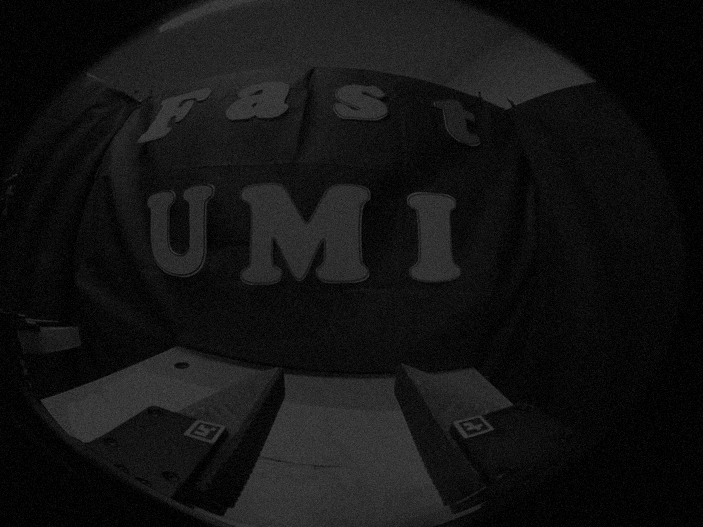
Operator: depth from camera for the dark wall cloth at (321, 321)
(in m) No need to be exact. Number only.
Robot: 0.64
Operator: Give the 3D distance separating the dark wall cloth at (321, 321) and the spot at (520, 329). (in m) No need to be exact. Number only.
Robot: 0.71
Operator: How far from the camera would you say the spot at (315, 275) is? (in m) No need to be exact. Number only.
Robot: 0.63
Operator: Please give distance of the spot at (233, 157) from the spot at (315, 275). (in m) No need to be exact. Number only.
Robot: 0.48
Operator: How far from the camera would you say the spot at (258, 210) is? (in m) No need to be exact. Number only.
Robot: 0.58
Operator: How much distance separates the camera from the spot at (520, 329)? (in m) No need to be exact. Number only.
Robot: 0.66
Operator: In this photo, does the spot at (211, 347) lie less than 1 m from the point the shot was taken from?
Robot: Yes
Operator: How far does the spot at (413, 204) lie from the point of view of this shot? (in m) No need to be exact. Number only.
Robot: 0.65
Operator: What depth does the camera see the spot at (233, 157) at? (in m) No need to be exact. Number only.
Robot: 0.57
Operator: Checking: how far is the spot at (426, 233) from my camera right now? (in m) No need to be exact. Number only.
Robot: 0.65
